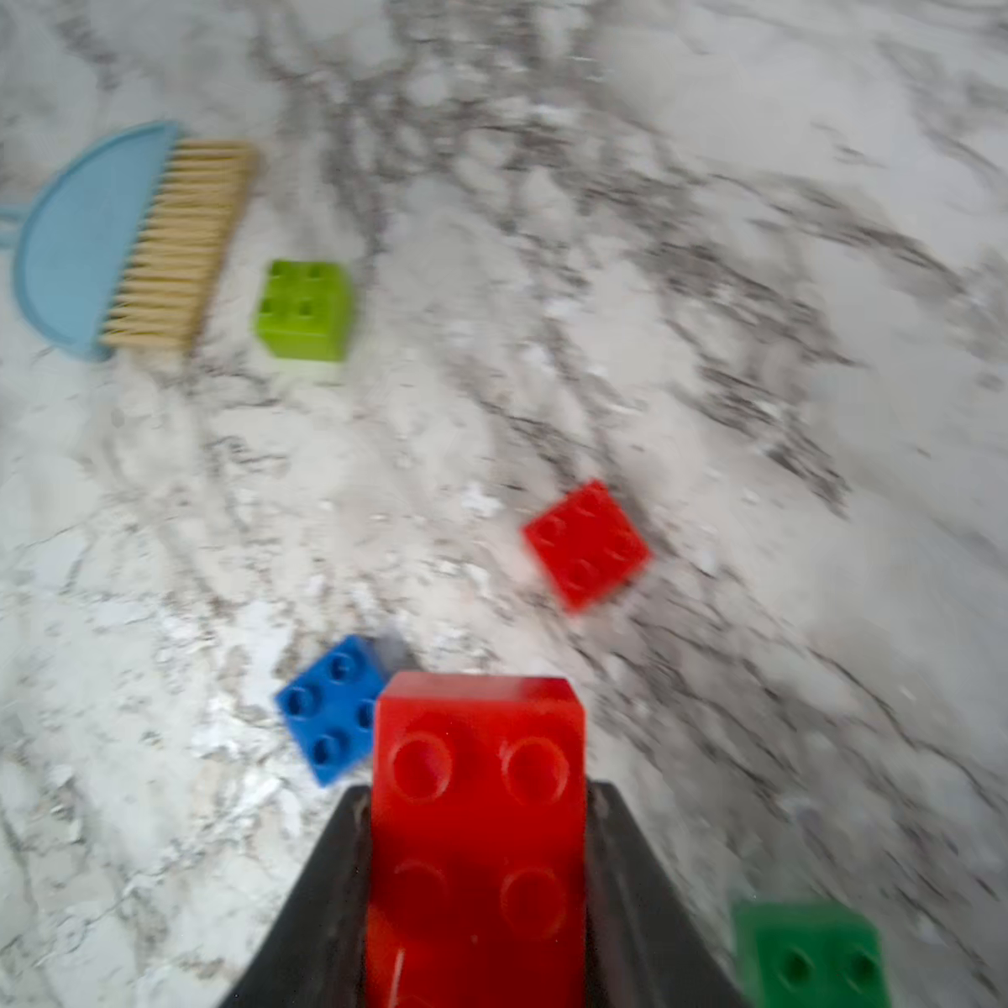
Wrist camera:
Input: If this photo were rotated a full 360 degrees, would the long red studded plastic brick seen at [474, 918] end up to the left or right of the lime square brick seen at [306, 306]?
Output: Right.
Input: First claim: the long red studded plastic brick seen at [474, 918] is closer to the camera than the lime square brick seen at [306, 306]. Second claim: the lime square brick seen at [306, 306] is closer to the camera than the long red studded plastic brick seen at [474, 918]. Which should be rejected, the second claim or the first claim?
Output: The second claim.
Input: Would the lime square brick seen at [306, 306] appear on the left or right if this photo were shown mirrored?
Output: Right.
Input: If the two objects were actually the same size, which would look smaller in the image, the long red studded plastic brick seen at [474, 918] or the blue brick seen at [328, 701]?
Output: The blue brick.
